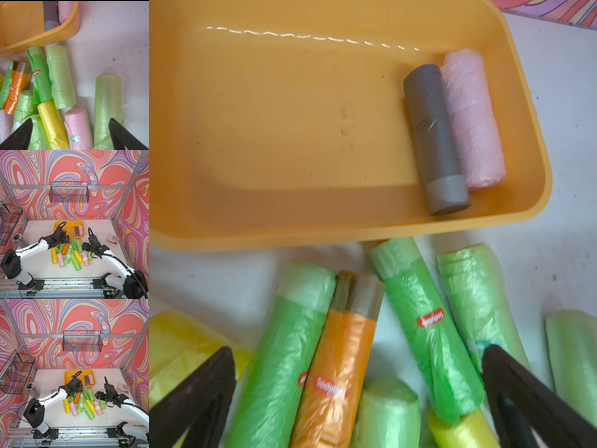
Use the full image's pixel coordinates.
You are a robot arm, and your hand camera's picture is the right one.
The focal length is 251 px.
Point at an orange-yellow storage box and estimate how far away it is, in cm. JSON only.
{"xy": [267, 136], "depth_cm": 25.1}
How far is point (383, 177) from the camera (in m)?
0.272
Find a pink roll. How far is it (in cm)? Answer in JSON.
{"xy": [475, 119], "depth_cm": 26.8}
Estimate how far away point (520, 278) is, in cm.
28.6
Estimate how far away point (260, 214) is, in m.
0.233
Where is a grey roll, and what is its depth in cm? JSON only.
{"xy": [434, 136], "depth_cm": 25.6}
